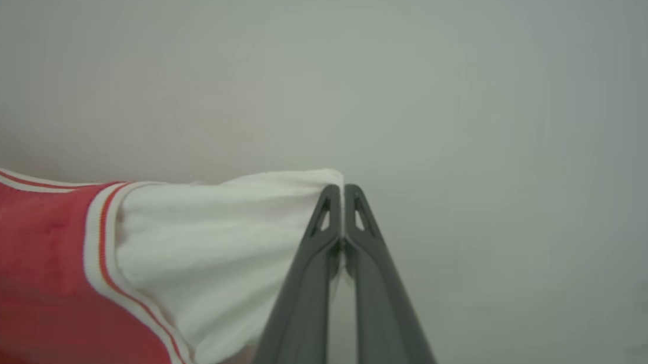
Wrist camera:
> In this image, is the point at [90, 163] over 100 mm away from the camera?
yes
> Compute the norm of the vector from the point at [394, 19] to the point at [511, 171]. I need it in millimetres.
That's roughly 153 mm.
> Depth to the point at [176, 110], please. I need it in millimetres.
It's 227 mm away.
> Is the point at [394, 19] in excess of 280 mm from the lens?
no
